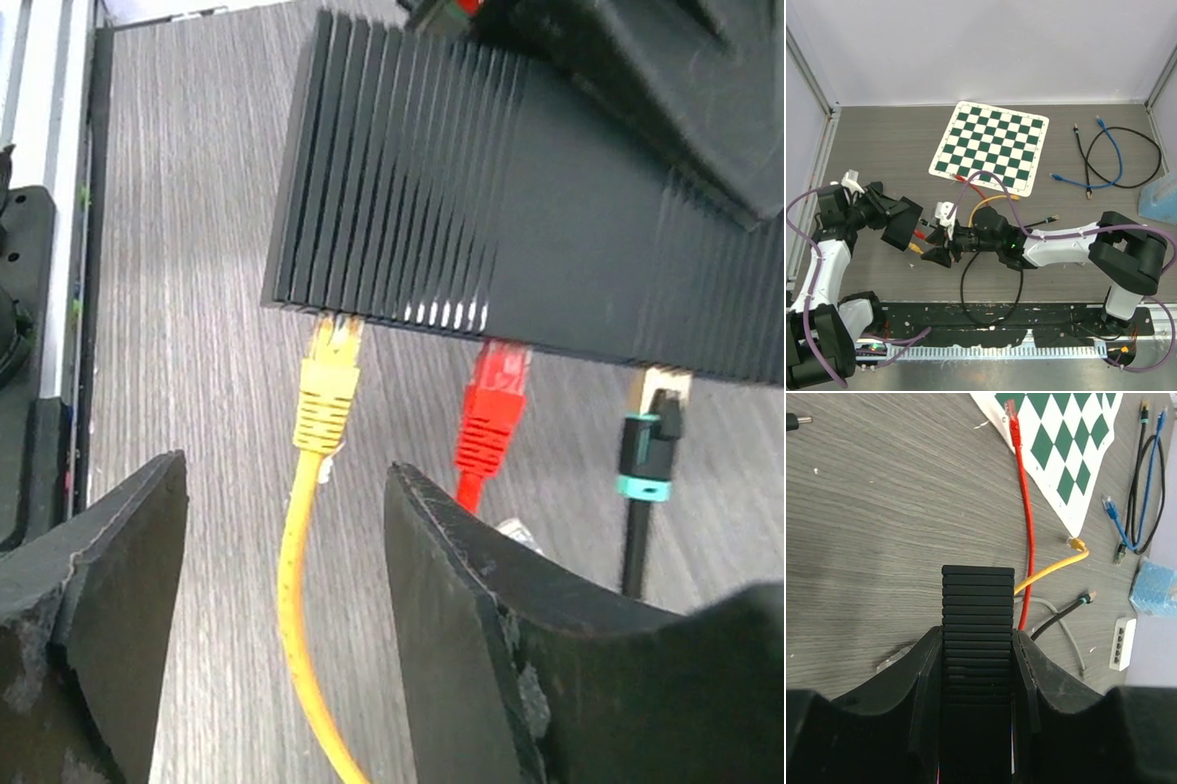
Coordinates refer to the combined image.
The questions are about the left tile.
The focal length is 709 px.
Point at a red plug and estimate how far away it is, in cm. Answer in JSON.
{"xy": [492, 410], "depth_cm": 17.7}
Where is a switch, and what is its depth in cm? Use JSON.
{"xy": [561, 214], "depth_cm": 16.5}
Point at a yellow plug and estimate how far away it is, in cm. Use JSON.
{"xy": [327, 384], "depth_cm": 16.7}
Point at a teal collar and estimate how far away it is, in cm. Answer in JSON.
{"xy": [644, 489], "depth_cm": 18.3}
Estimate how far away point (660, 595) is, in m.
0.248
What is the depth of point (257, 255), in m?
0.348
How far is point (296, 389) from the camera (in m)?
0.308
